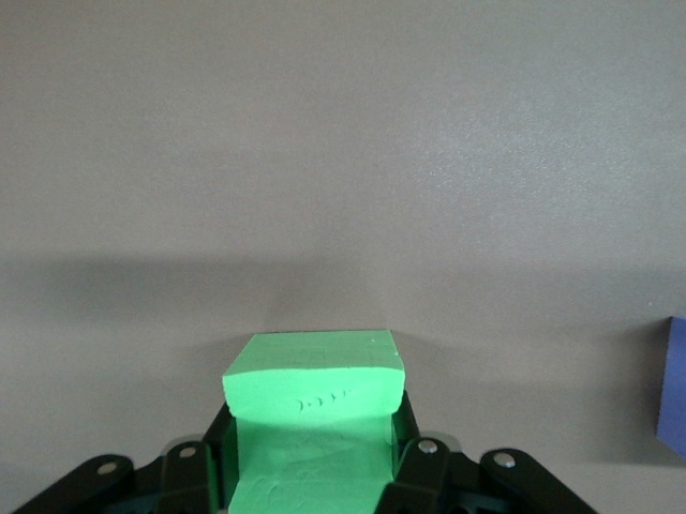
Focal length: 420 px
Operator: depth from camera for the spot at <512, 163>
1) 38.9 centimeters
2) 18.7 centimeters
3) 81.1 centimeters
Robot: 2) 18.7 centimeters
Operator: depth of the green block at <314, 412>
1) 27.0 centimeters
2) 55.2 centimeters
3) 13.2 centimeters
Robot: 3) 13.2 centimeters
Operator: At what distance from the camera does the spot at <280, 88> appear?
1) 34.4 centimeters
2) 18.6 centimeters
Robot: 2) 18.6 centimeters
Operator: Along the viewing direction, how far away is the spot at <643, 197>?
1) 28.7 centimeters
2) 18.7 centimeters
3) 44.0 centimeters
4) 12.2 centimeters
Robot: 2) 18.7 centimeters
